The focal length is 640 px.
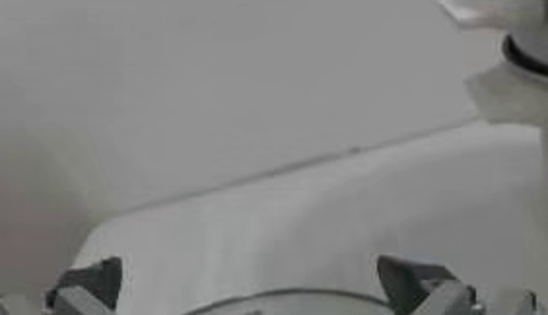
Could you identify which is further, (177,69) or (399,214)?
(177,69)

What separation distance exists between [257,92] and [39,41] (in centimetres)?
25.2

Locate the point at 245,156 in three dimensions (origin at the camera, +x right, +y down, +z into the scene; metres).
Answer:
(-0.034, -0.002, 0.747)

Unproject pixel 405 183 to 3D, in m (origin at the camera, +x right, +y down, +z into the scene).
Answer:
(0.126, 0.025, 0.638)

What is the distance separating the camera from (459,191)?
59.1cm

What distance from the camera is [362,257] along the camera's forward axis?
21.02 inches

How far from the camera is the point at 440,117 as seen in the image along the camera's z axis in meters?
0.731

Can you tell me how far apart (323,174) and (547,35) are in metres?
0.369

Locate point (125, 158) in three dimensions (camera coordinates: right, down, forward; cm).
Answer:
(-17.7, 0.1, 74.7)

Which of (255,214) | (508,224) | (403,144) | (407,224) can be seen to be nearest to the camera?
(508,224)

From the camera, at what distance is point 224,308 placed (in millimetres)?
516

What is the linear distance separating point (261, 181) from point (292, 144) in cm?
5.6

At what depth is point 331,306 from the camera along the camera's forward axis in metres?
0.479

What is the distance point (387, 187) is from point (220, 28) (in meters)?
0.246

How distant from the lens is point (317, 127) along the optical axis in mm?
734

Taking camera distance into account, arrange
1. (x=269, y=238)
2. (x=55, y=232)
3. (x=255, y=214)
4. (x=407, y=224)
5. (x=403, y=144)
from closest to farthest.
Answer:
(x=407, y=224) < (x=269, y=238) < (x=255, y=214) < (x=403, y=144) < (x=55, y=232)

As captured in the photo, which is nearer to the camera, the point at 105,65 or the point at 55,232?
the point at 105,65

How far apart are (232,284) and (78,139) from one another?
302 mm

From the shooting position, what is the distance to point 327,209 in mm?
633

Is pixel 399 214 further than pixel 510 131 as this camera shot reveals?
No

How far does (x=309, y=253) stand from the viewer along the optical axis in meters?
0.562

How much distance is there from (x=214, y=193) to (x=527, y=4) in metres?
0.461

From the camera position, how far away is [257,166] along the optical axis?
0.752 metres
